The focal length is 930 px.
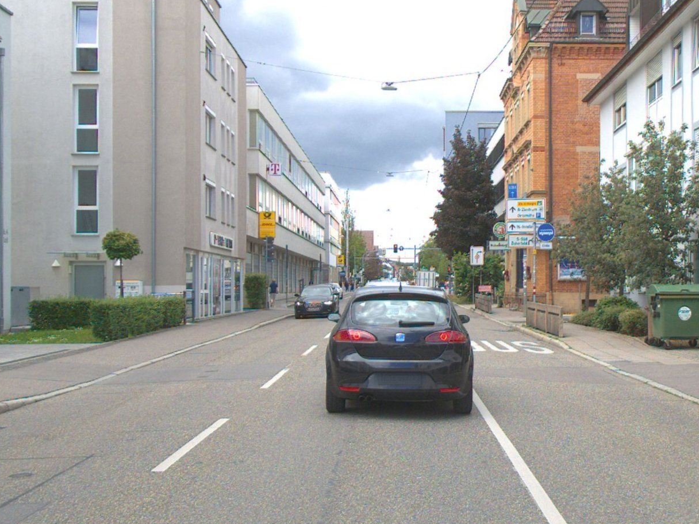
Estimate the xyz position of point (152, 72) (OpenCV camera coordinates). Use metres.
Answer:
(-6.97, -6.43, 33.77)

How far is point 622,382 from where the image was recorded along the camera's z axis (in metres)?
14.6

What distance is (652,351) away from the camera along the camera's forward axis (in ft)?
64.6

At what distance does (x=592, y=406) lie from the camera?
11.4 meters

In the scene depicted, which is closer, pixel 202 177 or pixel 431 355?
pixel 431 355

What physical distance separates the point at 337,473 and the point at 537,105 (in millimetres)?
36018

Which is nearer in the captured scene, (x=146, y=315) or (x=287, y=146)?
(x=146, y=315)

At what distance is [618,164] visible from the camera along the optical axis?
33.6 meters

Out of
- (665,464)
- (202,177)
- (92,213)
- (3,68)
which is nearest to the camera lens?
(665,464)

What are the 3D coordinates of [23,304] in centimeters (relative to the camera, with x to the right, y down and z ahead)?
(-1046, 131, 3084)

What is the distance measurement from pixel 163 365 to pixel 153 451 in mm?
9922

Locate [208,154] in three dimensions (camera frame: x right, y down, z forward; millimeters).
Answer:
(-5545, -4020, 37326)

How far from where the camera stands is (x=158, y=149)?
110 ft

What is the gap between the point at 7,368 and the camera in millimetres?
16965

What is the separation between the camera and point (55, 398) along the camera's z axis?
13513mm

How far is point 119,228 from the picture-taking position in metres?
33.7

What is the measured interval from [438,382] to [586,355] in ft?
35.7

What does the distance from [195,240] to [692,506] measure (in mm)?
29787

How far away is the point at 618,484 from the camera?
23.1 ft

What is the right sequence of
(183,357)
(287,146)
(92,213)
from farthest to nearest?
(287,146)
(92,213)
(183,357)

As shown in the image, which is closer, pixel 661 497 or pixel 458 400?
pixel 661 497

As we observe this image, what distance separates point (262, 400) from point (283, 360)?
627cm

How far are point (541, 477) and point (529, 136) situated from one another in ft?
121
